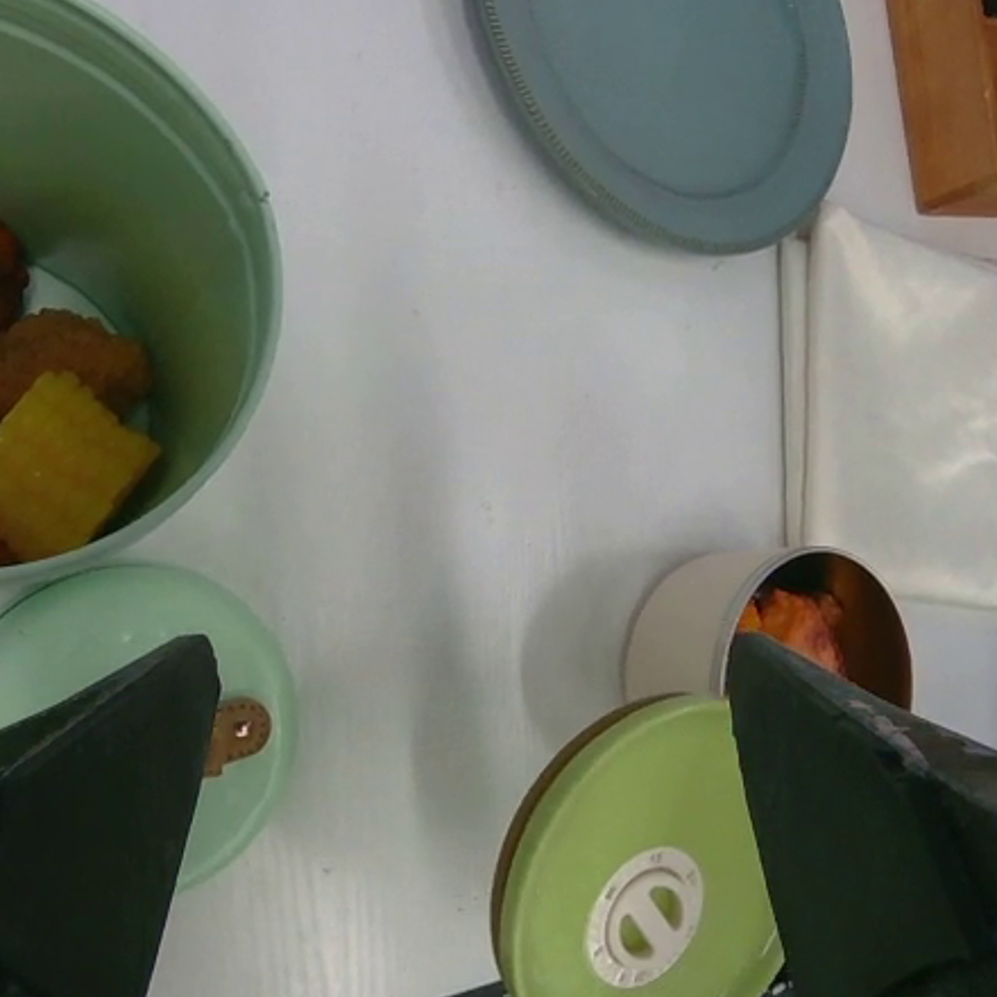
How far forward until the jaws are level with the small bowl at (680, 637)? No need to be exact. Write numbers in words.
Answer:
one hundred fourteen millimetres
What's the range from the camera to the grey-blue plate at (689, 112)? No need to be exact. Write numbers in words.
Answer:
four hundred thirteen millimetres
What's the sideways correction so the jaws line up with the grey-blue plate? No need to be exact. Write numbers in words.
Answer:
right one hundred four millimetres
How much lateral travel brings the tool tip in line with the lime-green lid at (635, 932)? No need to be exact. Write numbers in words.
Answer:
right forty-seven millimetres
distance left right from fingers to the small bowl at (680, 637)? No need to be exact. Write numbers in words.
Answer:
right eighty-four millimetres
